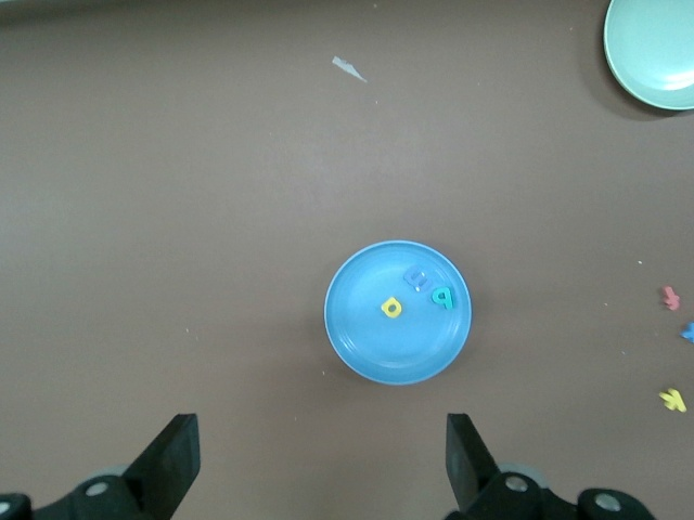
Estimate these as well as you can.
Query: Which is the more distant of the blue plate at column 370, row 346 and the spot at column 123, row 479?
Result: The blue plate at column 370, row 346
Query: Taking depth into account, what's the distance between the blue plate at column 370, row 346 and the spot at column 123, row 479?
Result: 19.3 inches
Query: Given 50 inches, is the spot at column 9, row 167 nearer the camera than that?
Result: Yes
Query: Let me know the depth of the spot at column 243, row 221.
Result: 23.0 inches
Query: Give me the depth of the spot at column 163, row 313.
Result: 23.7 inches
